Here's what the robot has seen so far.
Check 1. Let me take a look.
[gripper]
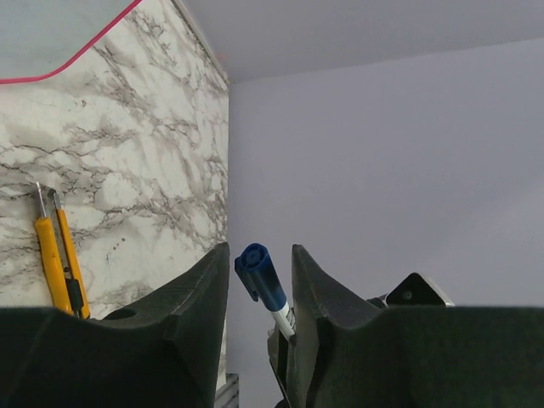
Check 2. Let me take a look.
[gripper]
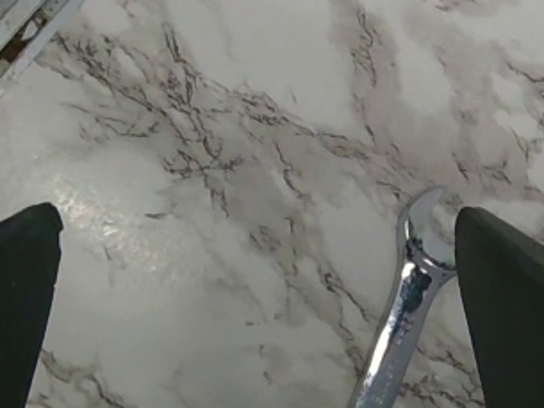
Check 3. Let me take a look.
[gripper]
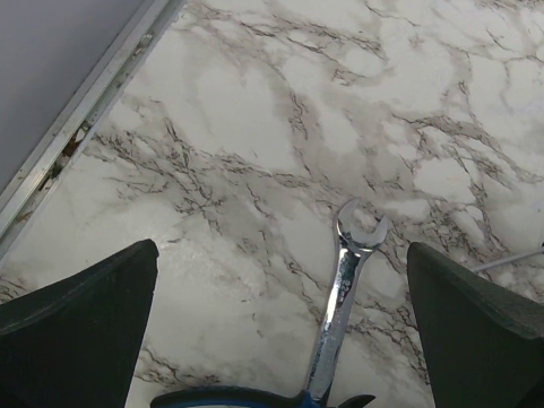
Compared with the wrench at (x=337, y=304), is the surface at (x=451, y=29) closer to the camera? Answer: No
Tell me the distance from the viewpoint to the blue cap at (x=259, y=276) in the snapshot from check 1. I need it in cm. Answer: 13.0 centimeters
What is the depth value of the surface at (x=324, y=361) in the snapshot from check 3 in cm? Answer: 32.1 centimeters
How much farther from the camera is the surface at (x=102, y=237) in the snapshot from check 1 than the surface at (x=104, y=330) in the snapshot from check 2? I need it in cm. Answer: 6.9 centimeters
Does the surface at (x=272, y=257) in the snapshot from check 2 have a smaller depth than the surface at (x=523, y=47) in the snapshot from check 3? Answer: Yes
